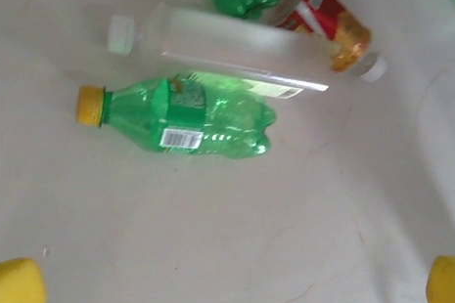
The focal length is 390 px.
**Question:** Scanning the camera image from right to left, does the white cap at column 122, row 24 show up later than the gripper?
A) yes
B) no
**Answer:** A) yes

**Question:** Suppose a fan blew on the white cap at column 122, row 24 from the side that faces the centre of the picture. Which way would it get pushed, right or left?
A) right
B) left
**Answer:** B) left

